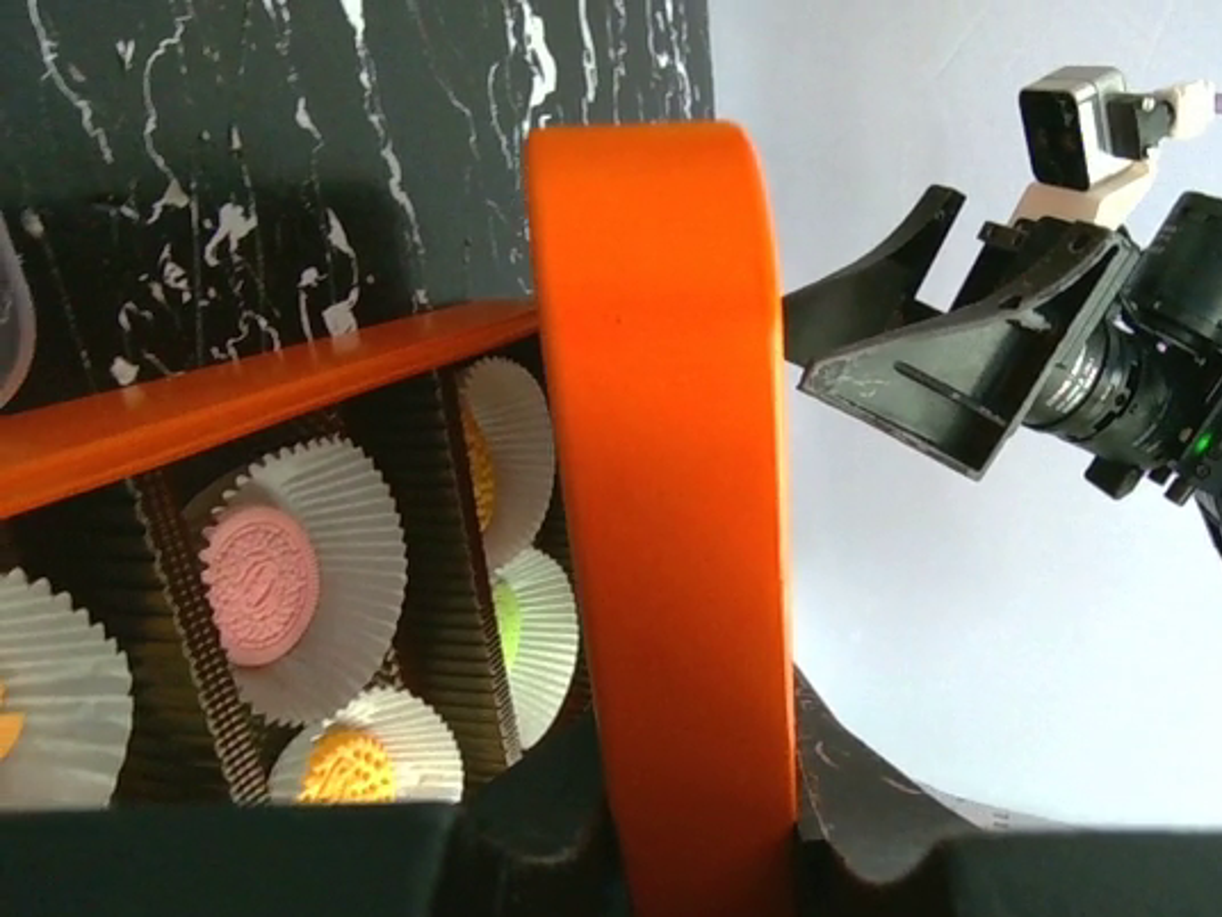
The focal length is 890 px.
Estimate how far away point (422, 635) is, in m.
0.29
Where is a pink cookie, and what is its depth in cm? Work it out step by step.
Pixel: (261, 569)
Edges: (240, 507), (284, 653)
Span in pixels = sqrt((284 - 240)^2 + (653 - 507)^2) = 152 px
Real span: about 4.4 cm
Distance from the camera = focal length * real span / span in pixels = 890 * 4.4 / 152 = 25.8 cm
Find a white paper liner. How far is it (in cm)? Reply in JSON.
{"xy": [62, 674], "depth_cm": 17.8}
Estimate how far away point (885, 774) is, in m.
0.09
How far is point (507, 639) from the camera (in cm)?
34.9
